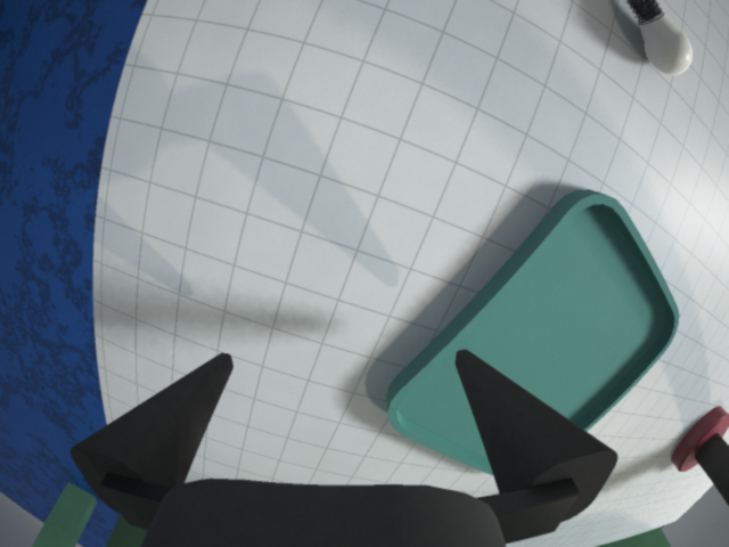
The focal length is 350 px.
**Determine the left-right offset of the tray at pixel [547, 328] from the fingertips.
A) 4.2 inches to the right
B) 4.2 inches to the left**
A

**Relative move from jaws to the bulb?
A) 5.9 inches to the right, 6.1 inches up, 0.1 inches forward
B) 5.9 inches to the left, 6.1 inches up, 0.1 inches forward
C) 5.9 inches to the left, 6.1 inches down, 0.1 inches forward
D) 5.9 inches to the right, 6.1 inches down, 0.1 inches forward**
A

**The spot at pixel [461, 413]: how far above or below the gripper axis, as the wrist camera sees it?
A) 2.2 inches up
B) 2.2 inches down**
B

